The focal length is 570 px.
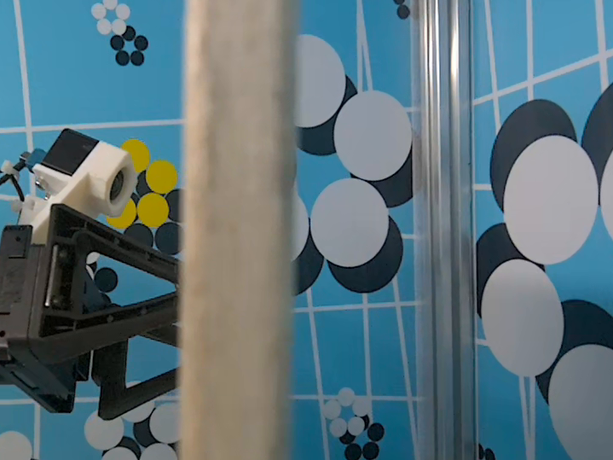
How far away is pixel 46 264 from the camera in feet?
0.784

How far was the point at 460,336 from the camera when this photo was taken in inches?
22.63

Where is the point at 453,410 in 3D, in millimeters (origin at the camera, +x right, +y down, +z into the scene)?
(134, 164, 573)

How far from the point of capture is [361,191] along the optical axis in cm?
58.7

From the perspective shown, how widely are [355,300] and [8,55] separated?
38.4cm

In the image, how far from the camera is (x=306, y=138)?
0.569 m

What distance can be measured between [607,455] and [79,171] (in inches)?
15.66

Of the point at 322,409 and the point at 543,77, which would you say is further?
the point at 322,409

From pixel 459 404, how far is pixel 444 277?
0.113m

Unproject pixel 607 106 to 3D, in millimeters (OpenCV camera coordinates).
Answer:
(194, -73, 446)

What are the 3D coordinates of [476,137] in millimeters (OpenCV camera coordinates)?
(145, -73, 573)

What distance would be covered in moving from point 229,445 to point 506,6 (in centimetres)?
54.5

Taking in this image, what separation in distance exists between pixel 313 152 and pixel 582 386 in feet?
0.935

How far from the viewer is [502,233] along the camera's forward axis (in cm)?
53.9

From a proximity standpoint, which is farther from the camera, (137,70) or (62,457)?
(137,70)

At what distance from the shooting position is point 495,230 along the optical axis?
0.547 meters

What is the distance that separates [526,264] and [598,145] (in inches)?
4.05

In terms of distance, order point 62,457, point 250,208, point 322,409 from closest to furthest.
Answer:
point 250,208 < point 62,457 < point 322,409

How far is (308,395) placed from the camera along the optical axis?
0.557 metres

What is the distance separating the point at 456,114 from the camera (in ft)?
1.911

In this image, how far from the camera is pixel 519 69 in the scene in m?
0.523

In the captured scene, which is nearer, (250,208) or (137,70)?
(250,208)

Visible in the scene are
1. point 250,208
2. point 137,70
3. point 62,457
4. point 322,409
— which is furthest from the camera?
point 322,409
